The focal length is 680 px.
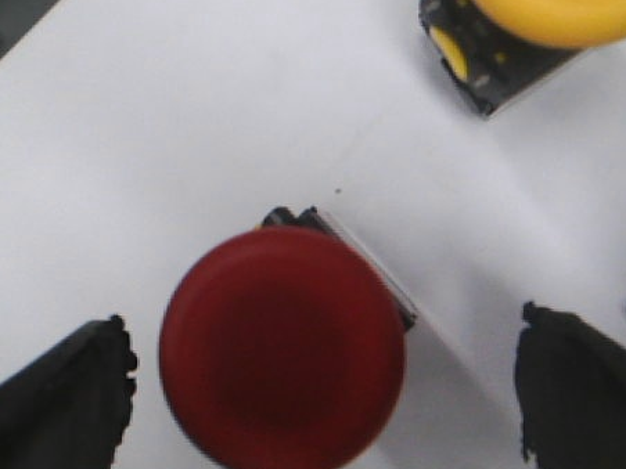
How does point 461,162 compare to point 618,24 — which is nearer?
point 618,24

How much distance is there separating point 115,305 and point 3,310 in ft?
0.104

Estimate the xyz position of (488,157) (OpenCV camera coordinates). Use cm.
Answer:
(4.5, -2.0, 17.2)

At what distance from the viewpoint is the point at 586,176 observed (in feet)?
0.557

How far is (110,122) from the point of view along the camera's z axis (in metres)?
0.184

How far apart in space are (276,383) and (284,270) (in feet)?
0.056

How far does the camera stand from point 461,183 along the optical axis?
17.3 cm

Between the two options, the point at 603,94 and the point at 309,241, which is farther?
the point at 603,94

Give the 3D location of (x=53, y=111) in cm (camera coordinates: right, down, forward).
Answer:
(-7.1, -3.4, 18.6)

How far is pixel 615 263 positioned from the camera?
0.169 meters

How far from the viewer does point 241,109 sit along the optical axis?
18.0 cm

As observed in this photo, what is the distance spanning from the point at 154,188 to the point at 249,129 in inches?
1.20

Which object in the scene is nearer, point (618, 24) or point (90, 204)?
point (618, 24)

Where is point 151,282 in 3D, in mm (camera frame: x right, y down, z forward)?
(-43, 13, 184)

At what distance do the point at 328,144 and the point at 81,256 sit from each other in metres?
0.074

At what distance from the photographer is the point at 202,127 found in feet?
0.595

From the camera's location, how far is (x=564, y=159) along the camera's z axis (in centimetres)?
17.0

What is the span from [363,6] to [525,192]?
0.210 feet

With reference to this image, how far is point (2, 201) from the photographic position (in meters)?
0.189

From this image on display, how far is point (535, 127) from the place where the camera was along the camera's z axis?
17.1cm
